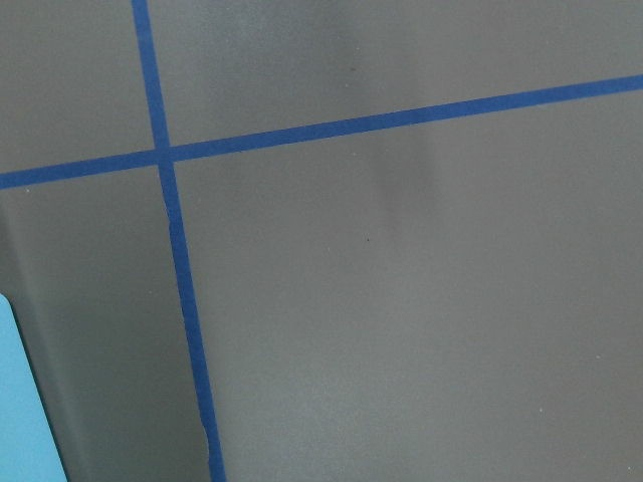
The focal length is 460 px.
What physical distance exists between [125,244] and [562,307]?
302 mm

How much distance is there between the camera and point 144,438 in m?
0.310

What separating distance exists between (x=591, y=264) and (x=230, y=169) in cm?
25.9

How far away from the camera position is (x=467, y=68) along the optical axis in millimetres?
316

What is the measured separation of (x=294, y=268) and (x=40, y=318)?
0.170 metres

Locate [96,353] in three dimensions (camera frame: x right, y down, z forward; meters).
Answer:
(-0.149, 0.076, 0.307)

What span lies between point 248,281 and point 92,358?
0.115m

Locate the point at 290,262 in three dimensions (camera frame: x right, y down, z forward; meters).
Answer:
(-0.021, 0.016, 0.313)

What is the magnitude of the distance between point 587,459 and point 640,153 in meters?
0.220

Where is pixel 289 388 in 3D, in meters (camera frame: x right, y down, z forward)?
(-0.022, 0.101, 0.315)

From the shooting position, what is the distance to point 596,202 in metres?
0.324

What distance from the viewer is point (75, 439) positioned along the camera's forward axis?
0.308 m

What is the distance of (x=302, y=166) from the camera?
12.28 inches

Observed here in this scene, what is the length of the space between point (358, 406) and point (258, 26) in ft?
0.870

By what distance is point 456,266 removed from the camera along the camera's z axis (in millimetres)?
320

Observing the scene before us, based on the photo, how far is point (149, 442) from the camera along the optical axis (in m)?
0.311

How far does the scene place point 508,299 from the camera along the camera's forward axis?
1.057 feet

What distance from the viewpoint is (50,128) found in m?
0.302
